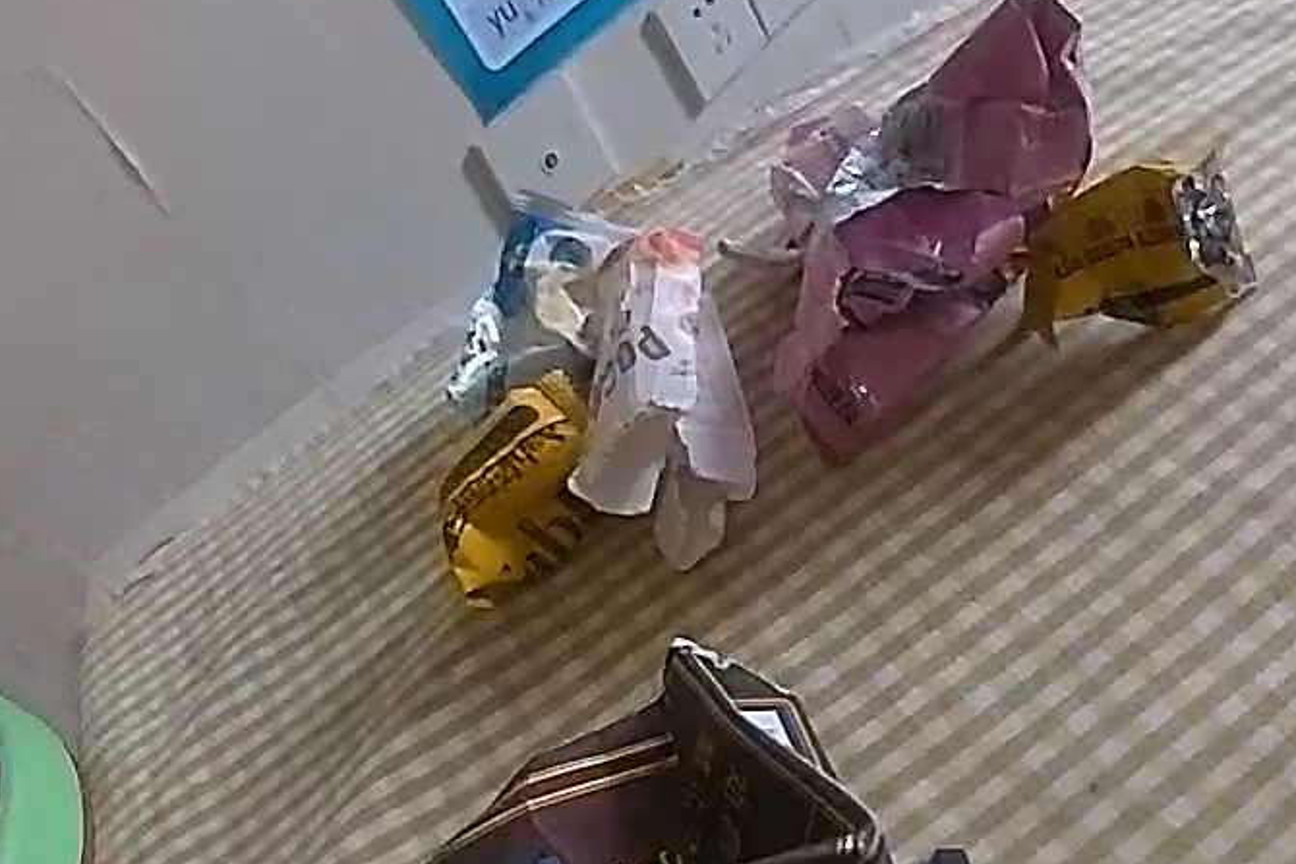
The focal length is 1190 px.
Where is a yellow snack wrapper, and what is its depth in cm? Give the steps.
Location: (507, 518)
Edge pixels: (509, 391), (520, 584)
Apparent size = √((520 - 509)² + (584 - 391)²) = 193 px
Actual size ≈ 5.3 cm
Depth = focal length · actual size / apparent size = 1190 · 5.3 / 193 = 32.7 cm
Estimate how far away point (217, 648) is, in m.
0.381
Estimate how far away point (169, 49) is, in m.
0.543
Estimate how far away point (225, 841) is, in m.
0.326
